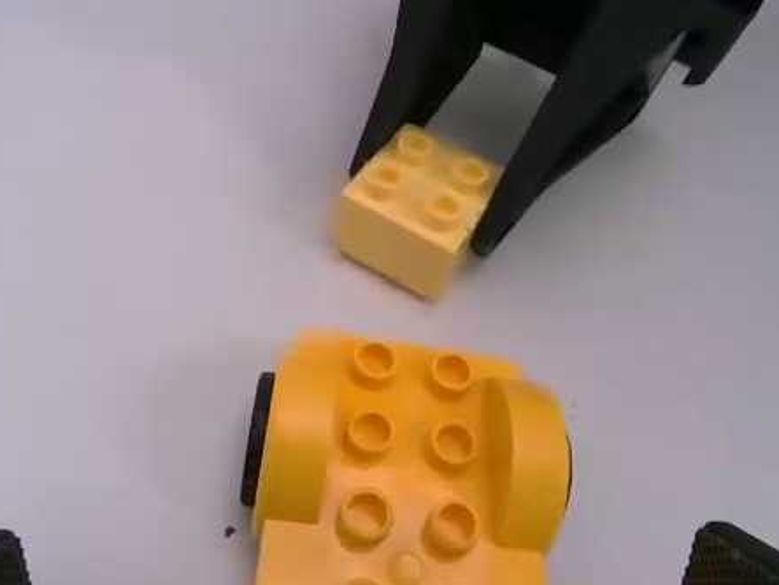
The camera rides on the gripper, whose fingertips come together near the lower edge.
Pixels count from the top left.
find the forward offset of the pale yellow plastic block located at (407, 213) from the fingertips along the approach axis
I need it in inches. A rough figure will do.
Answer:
4
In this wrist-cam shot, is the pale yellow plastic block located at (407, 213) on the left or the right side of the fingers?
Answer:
right
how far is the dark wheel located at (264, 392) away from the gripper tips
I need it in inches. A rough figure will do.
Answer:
2
